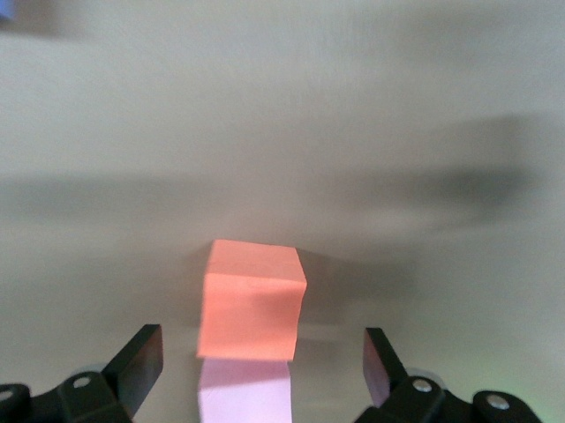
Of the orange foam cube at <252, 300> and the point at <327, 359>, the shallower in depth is the orange foam cube at <252, 300>.
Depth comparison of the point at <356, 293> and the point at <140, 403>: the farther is the point at <356, 293>.
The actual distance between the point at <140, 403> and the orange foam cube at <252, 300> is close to 0.086 m.
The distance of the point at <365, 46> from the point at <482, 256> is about 0.198 m.
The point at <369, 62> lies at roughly 0.236 m from the camera.
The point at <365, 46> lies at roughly 0.232 m from the camera.
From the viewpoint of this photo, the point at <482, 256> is 0.290 m away.
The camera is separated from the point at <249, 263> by 0.221 m.
